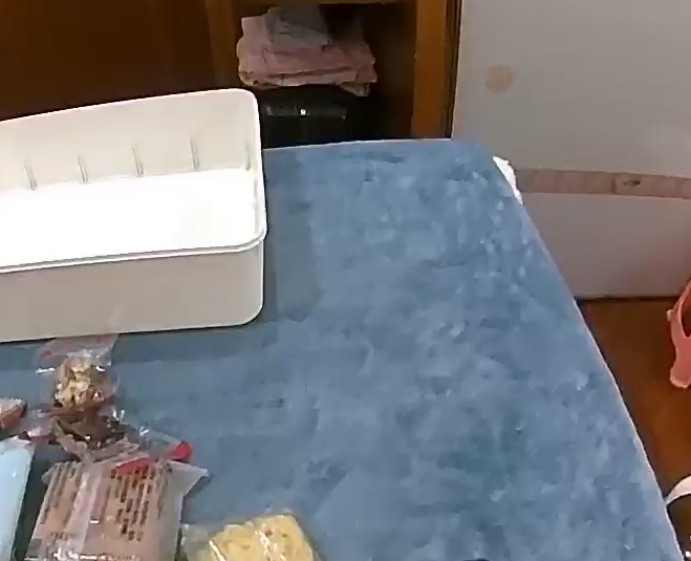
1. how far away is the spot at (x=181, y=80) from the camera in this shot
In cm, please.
Relative to the camera, the spot at (x=181, y=80) sits at a depth of 167.1cm.
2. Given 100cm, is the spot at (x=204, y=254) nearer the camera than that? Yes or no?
Yes.
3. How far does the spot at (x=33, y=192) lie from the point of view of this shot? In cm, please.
The camera is separated from the spot at (x=33, y=192) by 62.3cm.
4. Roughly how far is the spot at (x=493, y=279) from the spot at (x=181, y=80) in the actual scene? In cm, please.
Measured in 3D, the distance from the spot at (x=493, y=279) to the spot at (x=181, y=80) is 137.7cm.
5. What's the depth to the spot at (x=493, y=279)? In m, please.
In camera coordinates, the spot at (x=493, y=279) has a depth of 0.537m.
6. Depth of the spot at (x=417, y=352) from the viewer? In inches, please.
Measured from the camera, the spot at (x=417, y=352) is 18.7in away.
